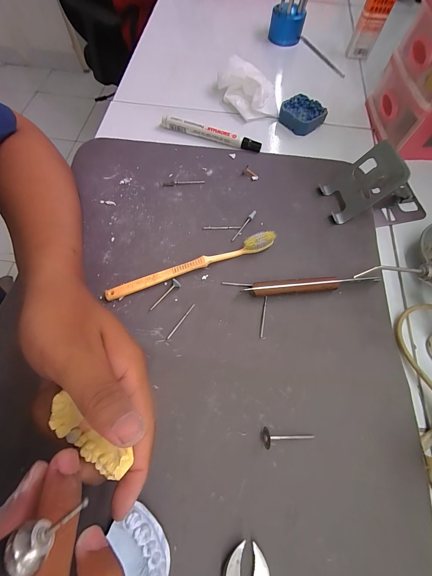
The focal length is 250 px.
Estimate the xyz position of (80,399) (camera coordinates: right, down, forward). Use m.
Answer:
(-0.071, 0.058, 0.130)

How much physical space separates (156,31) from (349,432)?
794mm

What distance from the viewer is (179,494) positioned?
0.637ft

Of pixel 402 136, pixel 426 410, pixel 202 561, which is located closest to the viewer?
pixel 202 561

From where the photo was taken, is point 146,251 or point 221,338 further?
point 146,251

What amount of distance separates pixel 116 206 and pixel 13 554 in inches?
11.39

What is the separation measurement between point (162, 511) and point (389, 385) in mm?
213

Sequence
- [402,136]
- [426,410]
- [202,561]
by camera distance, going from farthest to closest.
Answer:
[402,136]
[426,410]
[202,561]

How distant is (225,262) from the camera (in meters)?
0.273

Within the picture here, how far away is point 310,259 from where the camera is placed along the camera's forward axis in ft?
0.912

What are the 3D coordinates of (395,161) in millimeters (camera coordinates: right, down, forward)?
(186, -130, 255)

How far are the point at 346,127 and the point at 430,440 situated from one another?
0.402 meters

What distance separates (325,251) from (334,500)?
22.9 cm

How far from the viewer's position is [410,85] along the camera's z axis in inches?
12.03

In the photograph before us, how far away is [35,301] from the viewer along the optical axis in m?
0.146

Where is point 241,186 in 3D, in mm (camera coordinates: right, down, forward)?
(33, -130, 317)

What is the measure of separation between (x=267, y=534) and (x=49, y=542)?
0.543ft

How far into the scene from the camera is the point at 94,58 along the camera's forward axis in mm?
1042

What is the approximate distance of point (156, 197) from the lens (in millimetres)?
307

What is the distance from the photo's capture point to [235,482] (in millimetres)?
198

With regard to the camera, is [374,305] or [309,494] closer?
[309,494]

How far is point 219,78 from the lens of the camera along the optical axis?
0.378 metres

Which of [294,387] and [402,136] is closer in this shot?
[294,387]
